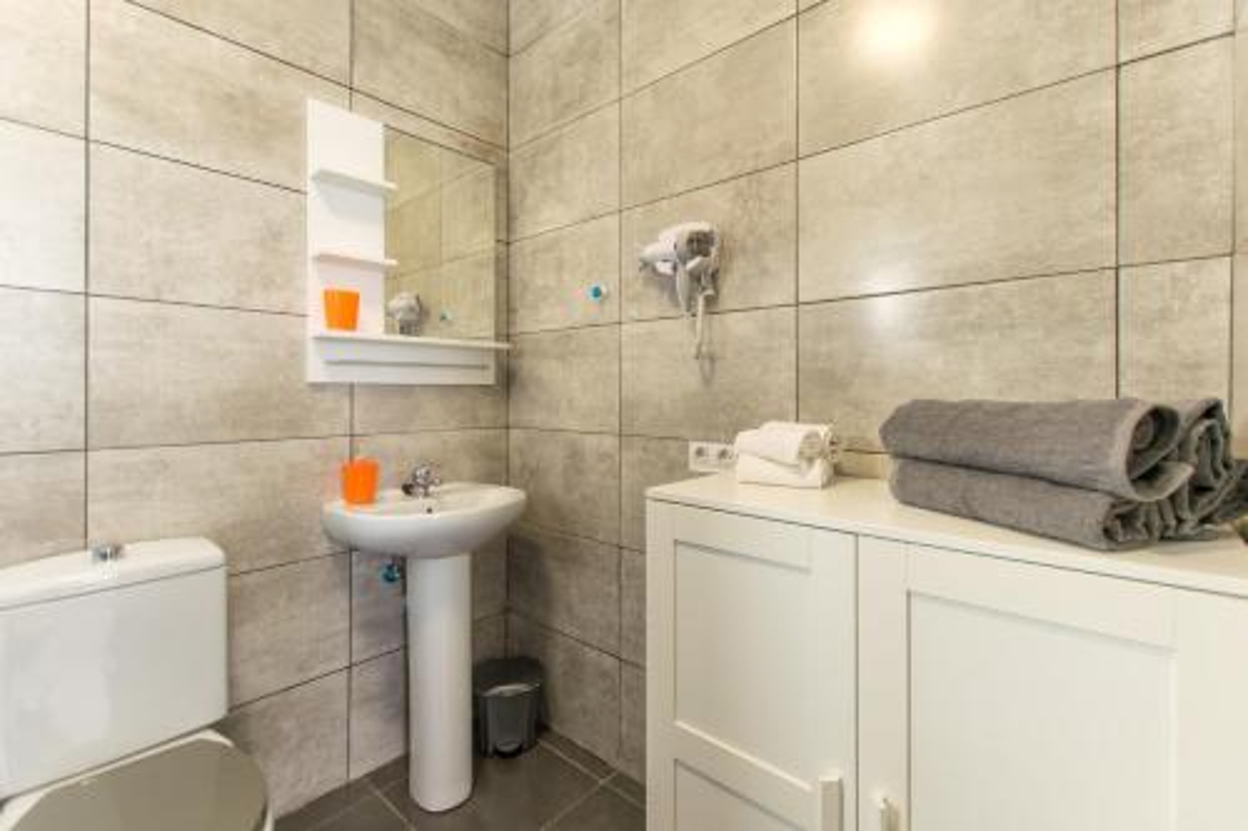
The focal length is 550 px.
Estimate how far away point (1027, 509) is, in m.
0.68
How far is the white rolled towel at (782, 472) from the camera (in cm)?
109.7
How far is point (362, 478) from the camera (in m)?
1.55
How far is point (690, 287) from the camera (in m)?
1.40
